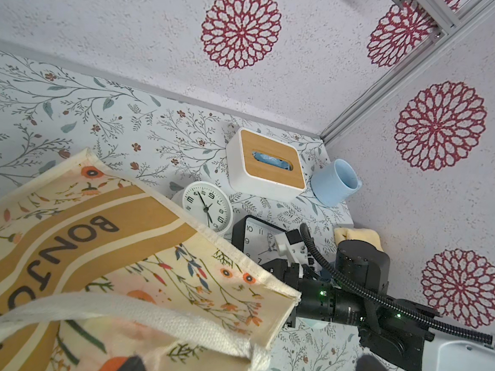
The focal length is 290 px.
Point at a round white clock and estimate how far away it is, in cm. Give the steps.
Pixel: (205, 201)
Opposite edges: (185, 186), (232, 222)
Apparent size = √((232 - 185)² + (222 - 186)²) = 59 px
Physical size ≈ 11.1 cm
Depth = focal length · physical size / apparent size = 290 · 11.1 / 59 = 54.6 cm
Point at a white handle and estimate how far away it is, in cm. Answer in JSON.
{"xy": [72, 305], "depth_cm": 17.9}
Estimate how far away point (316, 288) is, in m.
0.410
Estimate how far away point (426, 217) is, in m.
0.748
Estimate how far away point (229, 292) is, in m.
0.258
